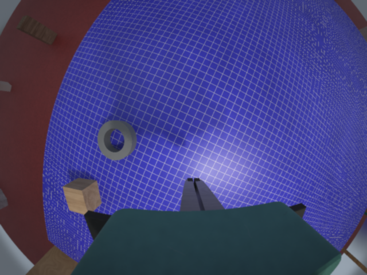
> How much higher or lower than the tool line is the block, as seen by the wrist camera?
0.045 metres down
> Quick sanity check: is the roll of tape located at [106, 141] closer than 0.09 metres to the end effector tips? Yes or no?
No
> Is the target, the block, left or right of where the fingers are?
Left
> Distance from the jaw tips to the block along the approach axis?
0.030 metres
